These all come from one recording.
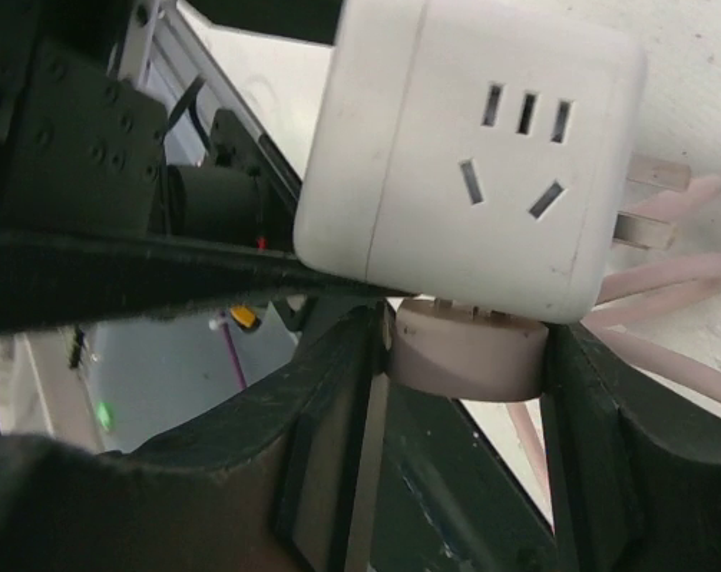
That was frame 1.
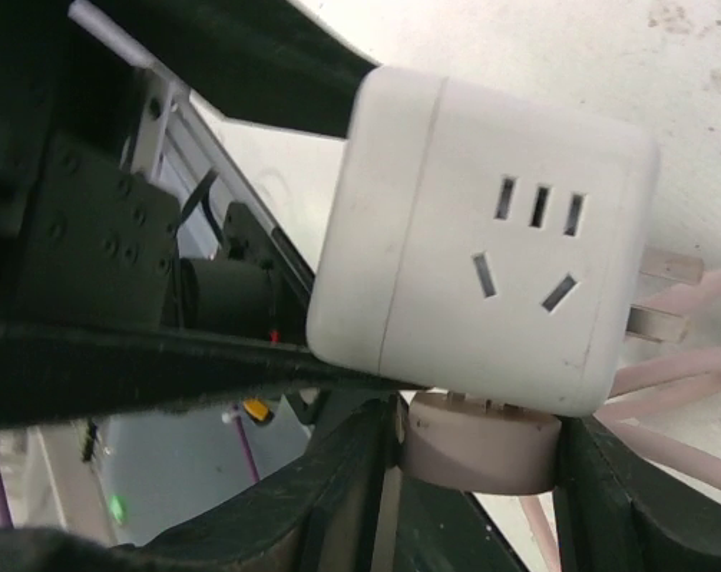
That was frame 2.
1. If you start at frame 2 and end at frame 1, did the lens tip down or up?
down
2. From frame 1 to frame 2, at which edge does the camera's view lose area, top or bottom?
bottom
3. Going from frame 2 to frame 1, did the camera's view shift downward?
yes
